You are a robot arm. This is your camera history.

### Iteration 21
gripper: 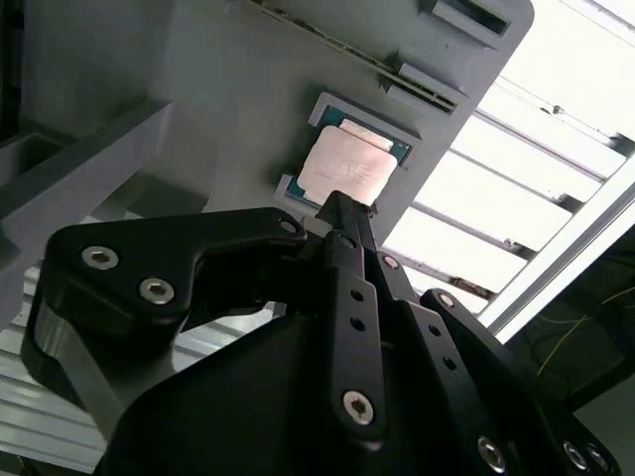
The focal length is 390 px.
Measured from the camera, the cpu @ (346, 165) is 20.3 cm away.
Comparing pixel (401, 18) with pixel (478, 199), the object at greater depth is pixel (478, 199).

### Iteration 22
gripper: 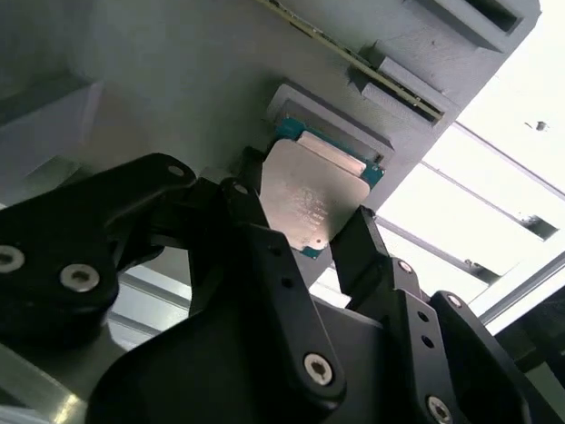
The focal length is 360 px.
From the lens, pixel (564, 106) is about 16.2 cm away.
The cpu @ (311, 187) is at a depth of 14.0 cm.
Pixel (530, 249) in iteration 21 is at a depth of 25.3 cm.

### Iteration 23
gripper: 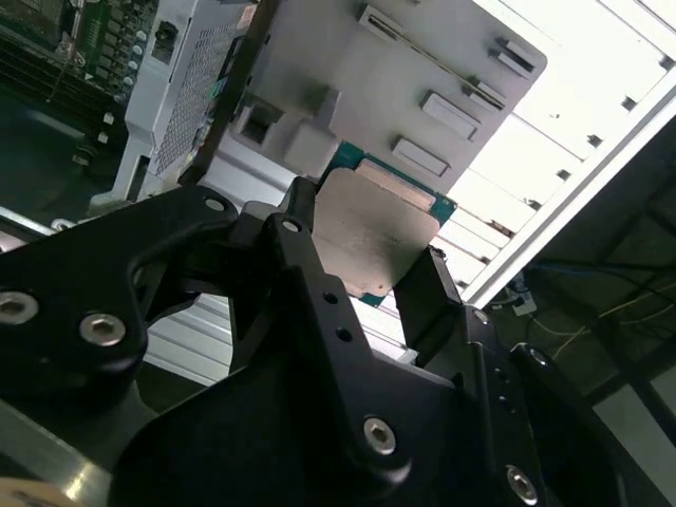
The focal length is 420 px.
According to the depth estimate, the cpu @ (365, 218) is 14.0 cm from the camera.
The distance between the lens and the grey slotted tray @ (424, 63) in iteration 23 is 36.3 cm.

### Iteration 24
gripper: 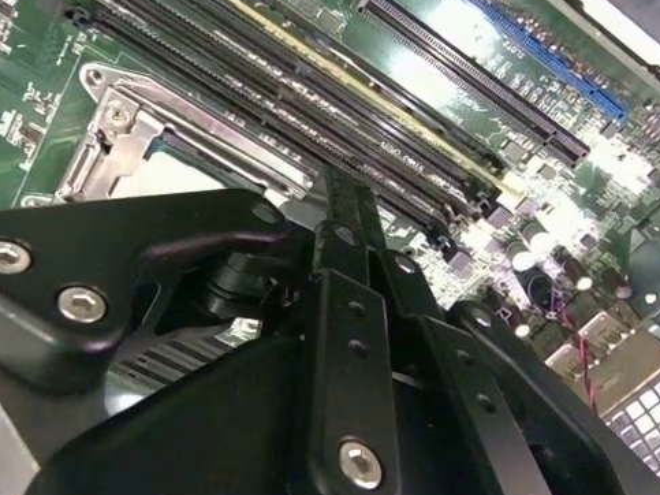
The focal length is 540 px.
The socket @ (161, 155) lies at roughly 17.9 cm from the camera.
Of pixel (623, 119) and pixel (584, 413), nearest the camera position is pixel (584, 413).
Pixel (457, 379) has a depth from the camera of 8.8 cm.
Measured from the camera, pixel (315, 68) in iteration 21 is 19.3 cm away.
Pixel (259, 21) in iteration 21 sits 18.3 cm from the camera.

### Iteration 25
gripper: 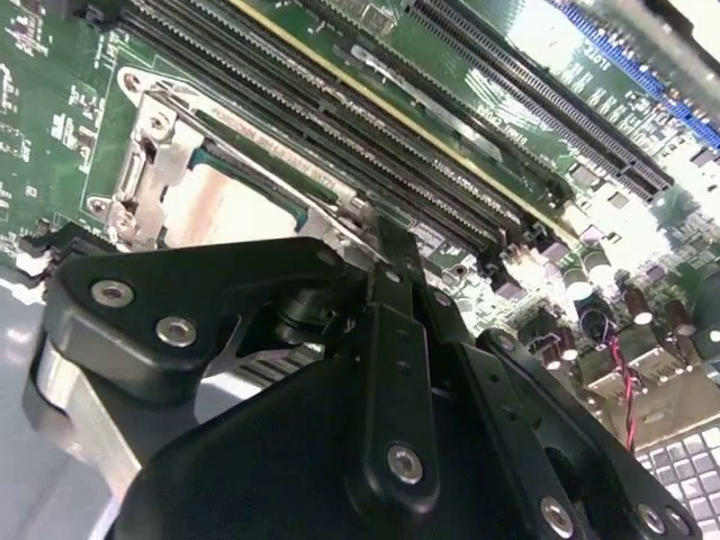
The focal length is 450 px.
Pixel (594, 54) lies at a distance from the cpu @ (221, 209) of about 12.3 cm.
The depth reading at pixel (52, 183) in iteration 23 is 32.2 cm.
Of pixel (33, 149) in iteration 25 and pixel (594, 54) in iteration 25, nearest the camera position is pixel (594, 54) in iteration 25.
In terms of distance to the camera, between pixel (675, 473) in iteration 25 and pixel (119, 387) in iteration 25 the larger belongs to pixel (675, 473) in iteration 25.
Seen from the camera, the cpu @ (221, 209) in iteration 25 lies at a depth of 15.6 cm.
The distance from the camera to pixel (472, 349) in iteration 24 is 9.9 cm.
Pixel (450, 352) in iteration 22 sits 10.0 cm from the camera.
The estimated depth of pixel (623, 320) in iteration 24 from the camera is 21.1 cm.
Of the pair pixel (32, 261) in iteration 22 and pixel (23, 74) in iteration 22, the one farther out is pixel (23, 74) in iteration 22.
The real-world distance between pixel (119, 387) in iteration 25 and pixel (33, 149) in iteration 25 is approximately 13.8 cm.
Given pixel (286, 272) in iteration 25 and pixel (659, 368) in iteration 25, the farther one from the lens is pixel (659, 368) in iteration 25.
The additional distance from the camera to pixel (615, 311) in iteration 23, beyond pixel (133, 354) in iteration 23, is 143.0 cm.
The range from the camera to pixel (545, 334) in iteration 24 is 22.4 cm.
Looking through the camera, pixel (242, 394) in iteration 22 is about 6.1 cm away.
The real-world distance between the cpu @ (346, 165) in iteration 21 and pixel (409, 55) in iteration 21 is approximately 6.0 cm.
